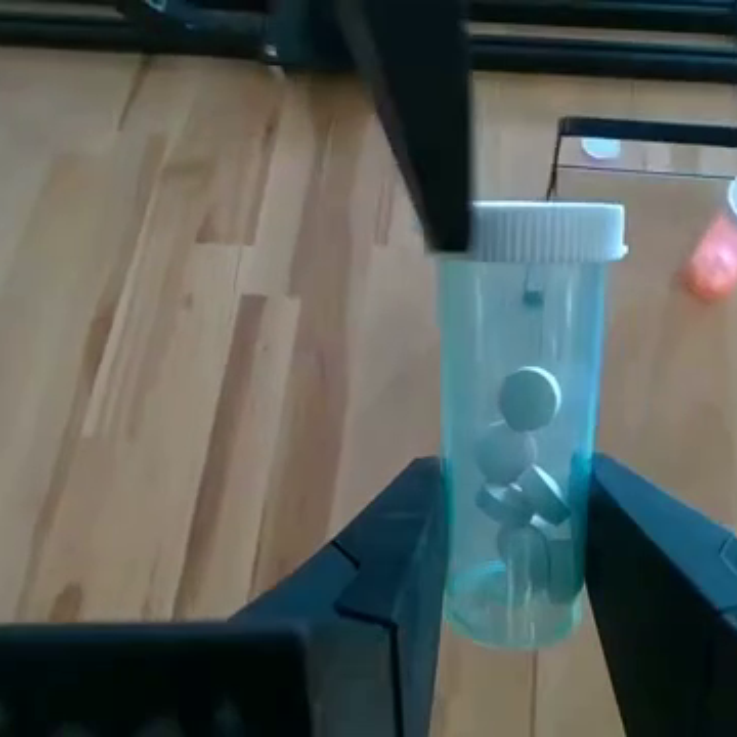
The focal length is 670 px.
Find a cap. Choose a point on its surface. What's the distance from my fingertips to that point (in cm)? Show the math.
Where the fingertips would meet: at (517, 481), depth ≈ 10.9 cm
Cap: at (539, 234), depth ≈ 8.6 cm
Ahead = object depth − fingertip depth = 8.6 − 10.9 = -2.3 cm
Right of the fingertips ≈ 0.1 cm
Down from the fingertips ≈ -3.6 cm
Straight-line distance = √(ahead² + right² + down²) = √((-2.3)² + 0.1² + (-3.6)²) = 4.3 cm
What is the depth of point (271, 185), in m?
0.507
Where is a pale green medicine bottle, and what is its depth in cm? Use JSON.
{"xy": [516, 439], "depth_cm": 9.3}
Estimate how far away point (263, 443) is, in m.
0.435
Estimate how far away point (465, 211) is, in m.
0.091
